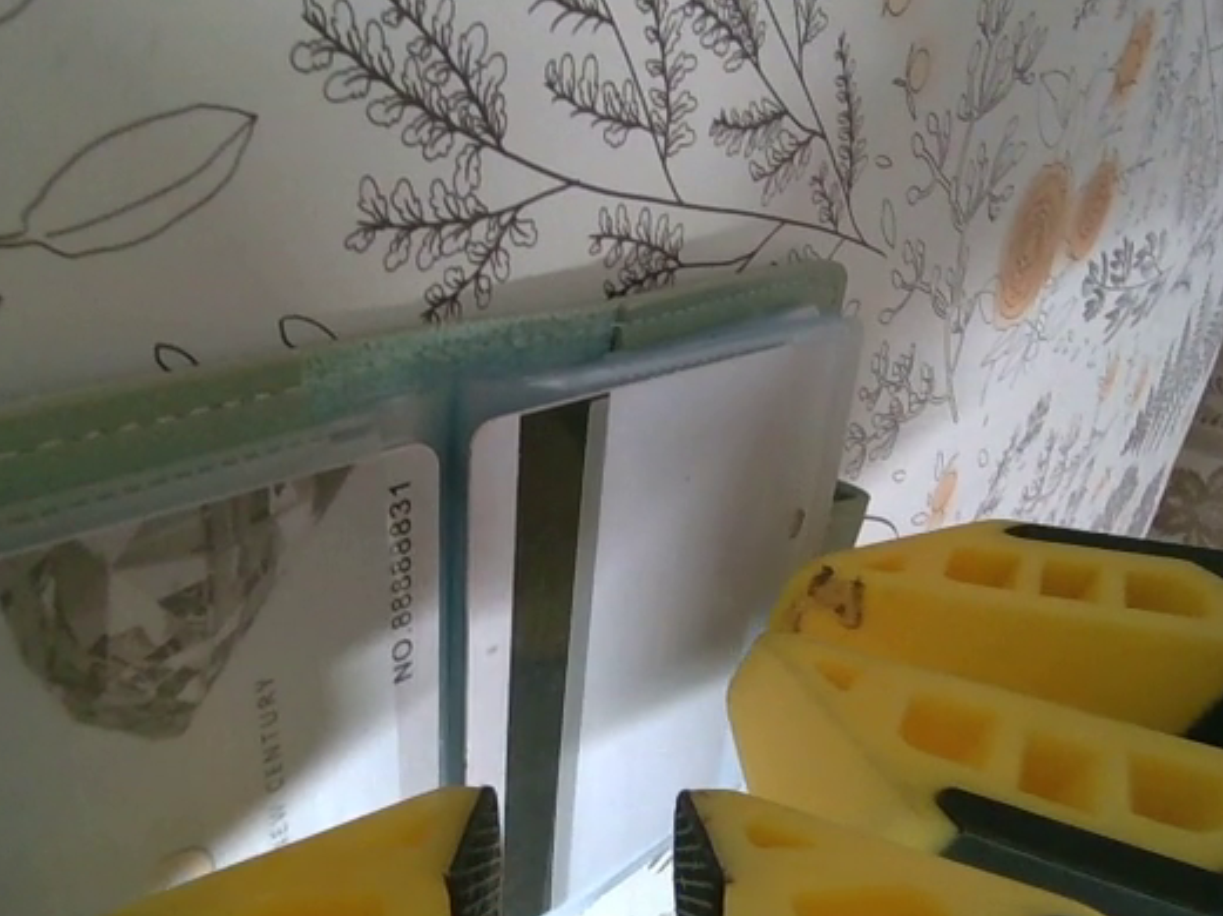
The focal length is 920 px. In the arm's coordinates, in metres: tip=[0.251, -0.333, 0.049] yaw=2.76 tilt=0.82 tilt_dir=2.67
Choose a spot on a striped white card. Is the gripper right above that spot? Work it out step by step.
Striped white card: pixel (717, 496)
Where the gripper would land: (445, 726)
Error right in the picture ≈ 0.046 m
Error up in the picture ≈ 0.013 m
Picture right, in the arm's axes = (cos(yaw), sin(yaw)) = (cos(2.76), sin(2.76)) = (-0.928, 0.372)
Picture up, in the arm's axes = (-sin(yaw), cos(yaw)) = (-0.372, -0.928)
Move = error right × picture right + error up × picture up = 0.046 × (-0.928, 0.372) + 0.013 × (-0.372, -0.928) = (-0.048, 0.005) m
New position = tip + move = (0.251, -0.333) + (-0.048, 0.005) = (0.203, -0.328) m
Length of the move = √((-0.048)² + 0.005²) = 0.048 m
Lined up (within 0.02 m)? 0.048 ≥ 0.02, so no
